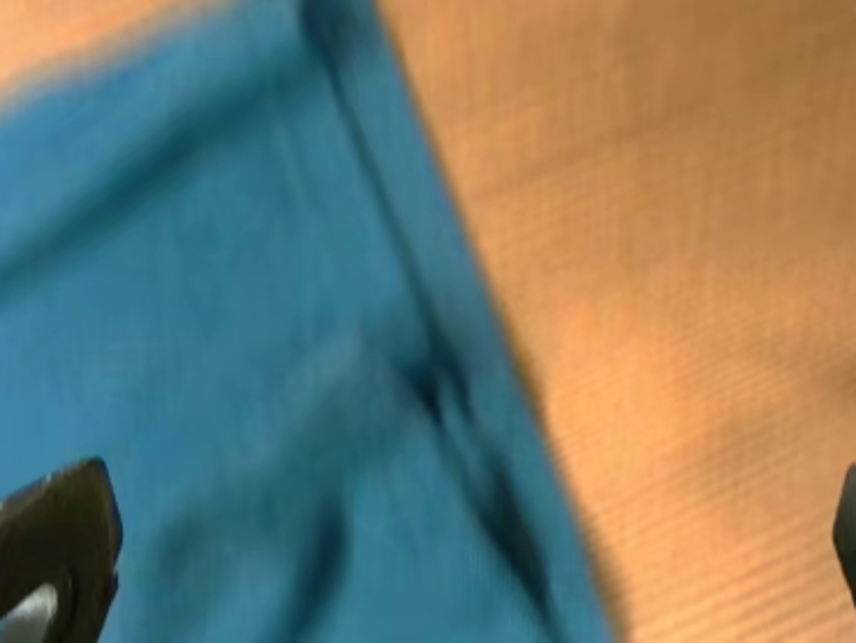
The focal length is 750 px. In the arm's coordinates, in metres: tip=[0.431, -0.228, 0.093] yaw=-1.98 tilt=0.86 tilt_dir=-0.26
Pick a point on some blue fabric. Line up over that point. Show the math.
Blue fabric: at (149, 283)
Spot straight below the gripper: (567, 526)
Offset right in the picture: about -0.130 m
Offset up in the picture: about 0.072 m
Picture right, in the arm's axes = (cos(yaw), sin(yaw)) = (cos(-1.98), sin(-1.98)) = (-0.398, -0.917)
Picture up, in the arm's axes = (-sin(yaw), cos(yaw)) = (0.917, -0.398)
Move = offset right * picture right + offset up * picture up = -0.130 * (-0.398, -0.917) + 0.072 * (0.917, -0.398) = (0.118, 0.091) m
Target = tip + move = (0.431, -0.228) + (0.118, 0.091) = (0.549, -0.137) m
Distance to move = sqrt(0.118^2 + 0.091^2) = 0.149 m
Lined up to begin with (within 0.02 m)? 0.149 >= 0.02, so no
